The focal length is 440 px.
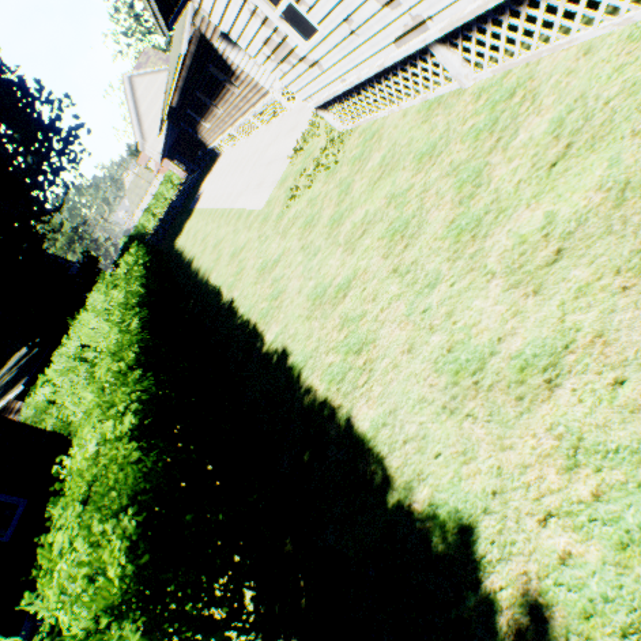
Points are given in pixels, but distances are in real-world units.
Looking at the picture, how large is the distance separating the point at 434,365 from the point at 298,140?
12807 mm

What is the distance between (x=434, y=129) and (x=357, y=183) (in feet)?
6.84

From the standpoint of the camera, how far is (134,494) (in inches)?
174

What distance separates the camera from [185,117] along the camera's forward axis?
31255 millimetres

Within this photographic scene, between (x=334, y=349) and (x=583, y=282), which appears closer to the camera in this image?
(x=583, y=282)

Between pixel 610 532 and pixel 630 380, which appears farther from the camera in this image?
pixel 630 380

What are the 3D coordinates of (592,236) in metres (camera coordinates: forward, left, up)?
(3.67, -2.39, 0.74)

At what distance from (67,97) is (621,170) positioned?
35.9 metres

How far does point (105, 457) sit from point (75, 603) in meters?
1.88

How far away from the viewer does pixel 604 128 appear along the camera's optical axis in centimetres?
415

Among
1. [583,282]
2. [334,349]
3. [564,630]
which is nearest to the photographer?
[564,630]

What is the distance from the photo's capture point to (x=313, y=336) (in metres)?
7.17

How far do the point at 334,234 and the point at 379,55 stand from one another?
3.14 meters

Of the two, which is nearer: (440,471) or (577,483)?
(577,483)

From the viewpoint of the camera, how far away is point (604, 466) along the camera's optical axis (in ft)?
8.97

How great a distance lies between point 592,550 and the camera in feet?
8.42

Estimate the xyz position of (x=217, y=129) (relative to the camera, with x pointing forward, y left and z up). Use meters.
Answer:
(29.47, 6.63, 12.41)

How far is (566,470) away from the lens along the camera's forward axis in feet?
9.59

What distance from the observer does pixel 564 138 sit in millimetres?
4561

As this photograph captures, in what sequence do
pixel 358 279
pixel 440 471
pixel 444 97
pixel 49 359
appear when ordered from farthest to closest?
pixel 49 359
pixel 444 97
pixel 358 279
pixel 440 471

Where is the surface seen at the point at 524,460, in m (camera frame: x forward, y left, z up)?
(3.21, -1.58, -1.08)

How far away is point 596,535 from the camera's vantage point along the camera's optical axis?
8.48 ft

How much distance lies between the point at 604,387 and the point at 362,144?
811cm
